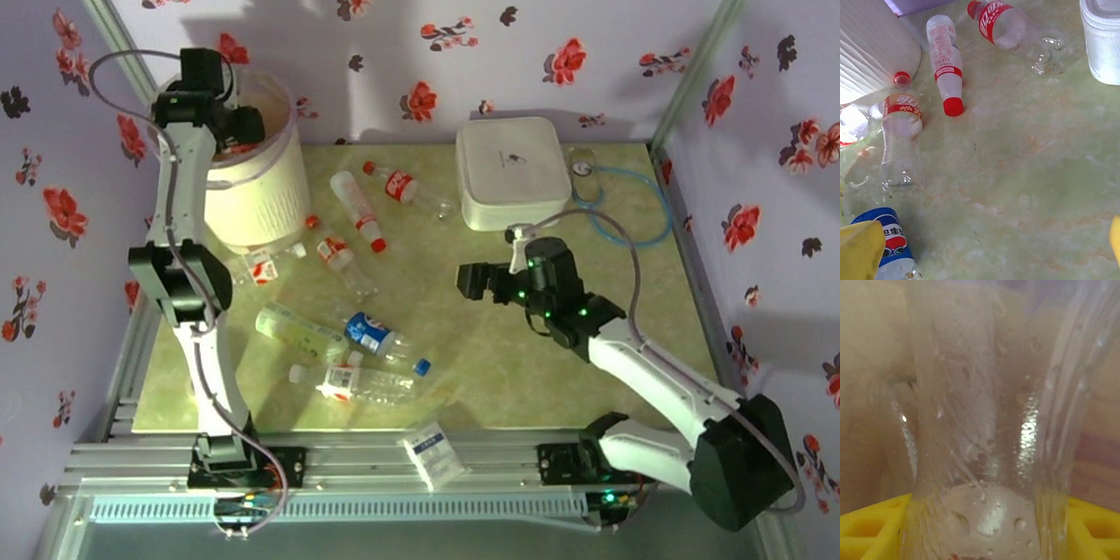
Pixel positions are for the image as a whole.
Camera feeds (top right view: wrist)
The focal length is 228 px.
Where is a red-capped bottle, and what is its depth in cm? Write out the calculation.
Location: (945, 64)
Edges: (932, 68), (962, 63)
Apparent span = sqrt((962 - 932)^2 + (68 - 63)^2) = 30 px
Actual span ≈ 5.1 cm
Depth = focal length * actual span / apparent span = 228 * 5.1 / 30 = 38.8 cm
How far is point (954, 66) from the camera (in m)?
0.370
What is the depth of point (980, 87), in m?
0.376
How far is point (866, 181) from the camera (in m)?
0.356
